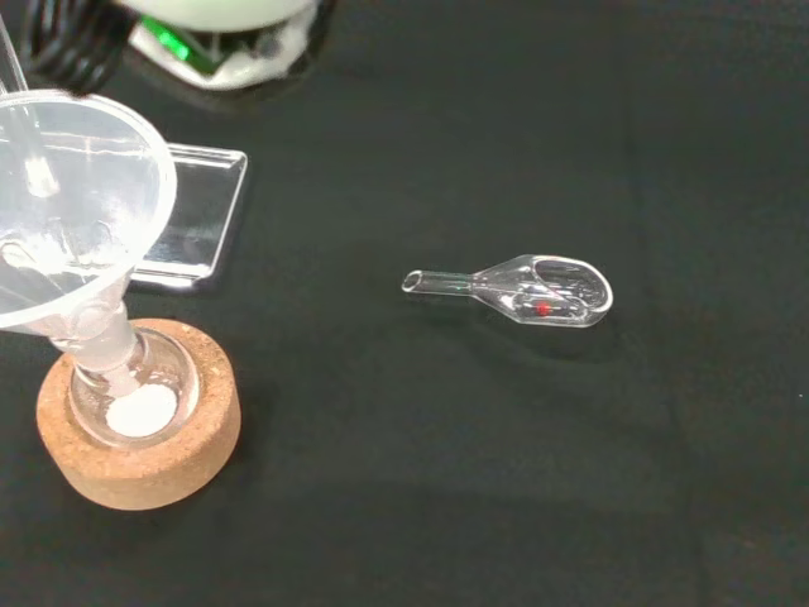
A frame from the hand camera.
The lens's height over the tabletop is three hundred sixteen millimetres.
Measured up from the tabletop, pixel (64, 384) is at twenty-nine millimetres.
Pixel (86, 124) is one hundred fifty-two millimetres above the tabletop.
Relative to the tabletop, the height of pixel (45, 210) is one hundred twenty-four millimetres.
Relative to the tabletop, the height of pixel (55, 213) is one hundred twenty-three millimetres.
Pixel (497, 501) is zero millimetres above the tabletop.
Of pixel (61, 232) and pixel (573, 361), pixel (573, 361) is lower.
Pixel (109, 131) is one hundred fifty-two millimetres above the tabletop.
